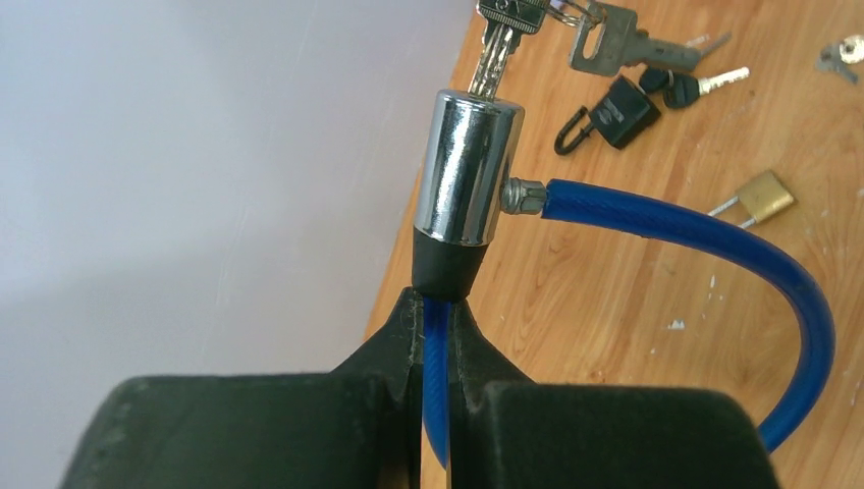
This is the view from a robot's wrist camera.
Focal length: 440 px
With the chrome cylinder as the reference, the thin silver key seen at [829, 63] lies to the right in the picture.
toward the chrome cylinder, the camera-relative depth direction for the thin silver key: closer
